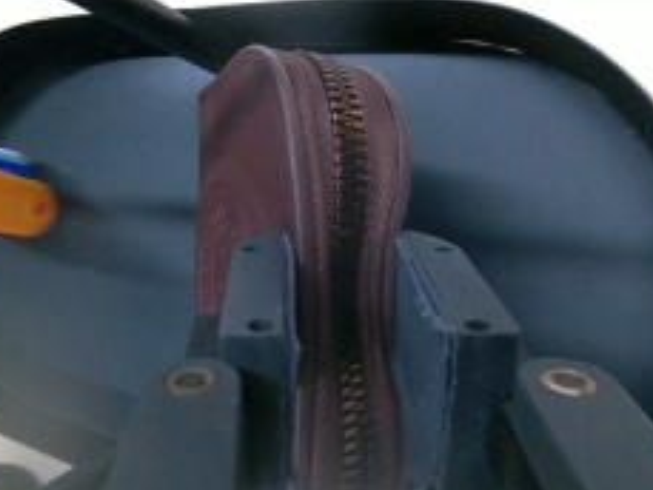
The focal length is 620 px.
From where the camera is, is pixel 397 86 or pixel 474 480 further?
pixel 397 86

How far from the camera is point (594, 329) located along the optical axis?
0.165 m

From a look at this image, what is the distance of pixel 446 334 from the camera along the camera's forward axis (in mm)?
78

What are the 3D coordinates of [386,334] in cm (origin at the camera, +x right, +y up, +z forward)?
(1.0, -1.5, 10.5)

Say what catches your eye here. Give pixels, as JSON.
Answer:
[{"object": "zip", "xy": [343, 235]}]

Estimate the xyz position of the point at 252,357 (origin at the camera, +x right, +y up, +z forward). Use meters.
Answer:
(-0.009, -0.014, 0.075)

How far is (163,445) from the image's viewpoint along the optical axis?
60 millimetres

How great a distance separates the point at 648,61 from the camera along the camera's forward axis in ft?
0.551

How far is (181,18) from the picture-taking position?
0.606 ft

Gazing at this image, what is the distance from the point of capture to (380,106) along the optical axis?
124mm

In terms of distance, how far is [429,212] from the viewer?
7.29 inches

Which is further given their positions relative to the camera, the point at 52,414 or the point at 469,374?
the point at 52,414

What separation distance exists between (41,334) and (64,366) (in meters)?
0.018

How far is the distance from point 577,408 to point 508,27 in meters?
0.128

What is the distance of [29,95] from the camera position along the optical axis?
0.261 metres

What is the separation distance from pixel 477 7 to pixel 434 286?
0.102 metres

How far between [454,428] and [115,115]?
203 mm

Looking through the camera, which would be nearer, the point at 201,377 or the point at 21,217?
the point at 201,377
